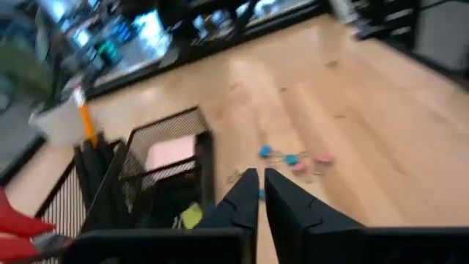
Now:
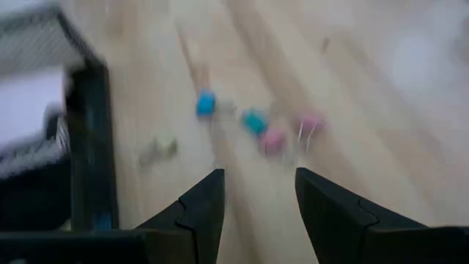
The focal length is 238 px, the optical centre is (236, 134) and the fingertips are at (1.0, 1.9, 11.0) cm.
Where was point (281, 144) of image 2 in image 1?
[304, 171]
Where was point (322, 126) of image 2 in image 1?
[333, 163]
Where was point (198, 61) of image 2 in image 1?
[263, 129]
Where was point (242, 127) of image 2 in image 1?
[284, 163]
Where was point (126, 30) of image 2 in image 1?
[225, 115]
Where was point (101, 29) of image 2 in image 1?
[212, 115]
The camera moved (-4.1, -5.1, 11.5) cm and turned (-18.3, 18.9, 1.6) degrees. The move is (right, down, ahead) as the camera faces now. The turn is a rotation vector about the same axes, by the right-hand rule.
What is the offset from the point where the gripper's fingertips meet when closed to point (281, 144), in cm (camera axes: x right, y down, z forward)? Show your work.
Match in image 1: (304, 171)
Lens distortion: small
Corrected for the turn = (304, 171) rotated by (18.3, -18.9, -1.6) degrees = (223, 93)
Shift in x = 223 - 281 = -58 px
Pixels from centre = 223 - 236 = -13 px
Depth = (focal length * move right - pixels from centre * move ahead) / shift = (238 * (-4.1) - (-13) * 11.5) / (-58) = (-975.8 - (-149.5)) / (-58) = -826.3 / (-58) = 14.2 cm
Right of the camera = (x - centre x) * depth / focal length = (281 - 236) * 14.2 / 238 = 2.7 cm
Down from the camera = (y - centre y) * depth / focal length = (144 - 134) * 14.2 / 238 = 0.6 cm
Offset = (right, down, depth) - fingertips = (2.7, 0.6, 14.2) - (1.0, 1.9, 11.0) = (1.7, -1.3, 3.2) cm
Would the fingertips close on that exact spot? no
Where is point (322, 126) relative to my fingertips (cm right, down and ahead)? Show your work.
Match in image 1: (333, 163)
Lens distortion: small
Corrected for the turn = (333, 163) rotated by (18.3, -18.9, -1.6) degrees = (249, 85)
Shift in x = 249 - 322 = -73 px
Pixels from centre = 249 - 236 = 13 px
Depth = (focal length * move right - pixels from centre * move ahead) / shift = (238 * (-4.1) - 13 * 11.5) / (-73) = (-975.8 - 149.5) / (-73) = -1125.3 / (-73) = 15.4 cm
Right of the camera = (x - centre x) * depth / focal length = (322 - 236) * 15.4 / 238 = 5.6 cm
Down from the camera = (y - centre y) * depth / focal length = (126 - 134) * 15.4 / 238 = -0.5 cm
Offset = (right, down, depth) - fingertips = (5.6, -0.5, 15.4) - (1.0, 1.9, 11.0) = (4.6, -2.4, 4.4) cm
Would the fingertips close on that exact spot? no
